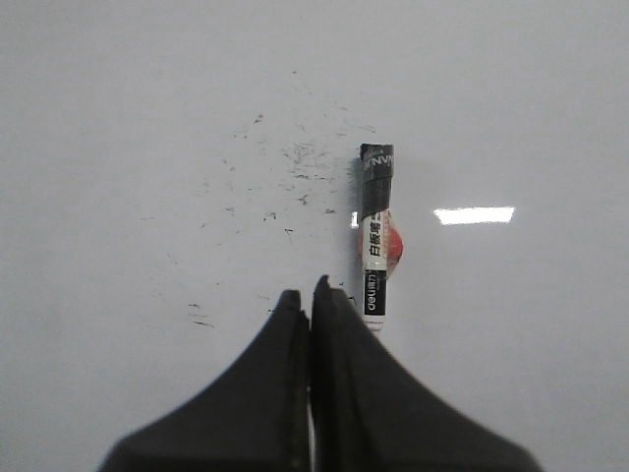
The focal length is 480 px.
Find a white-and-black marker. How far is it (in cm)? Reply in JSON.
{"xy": [376, 156], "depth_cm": 30.3}
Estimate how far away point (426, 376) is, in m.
0.318
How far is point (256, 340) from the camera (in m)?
0.096
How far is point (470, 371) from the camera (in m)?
0.318
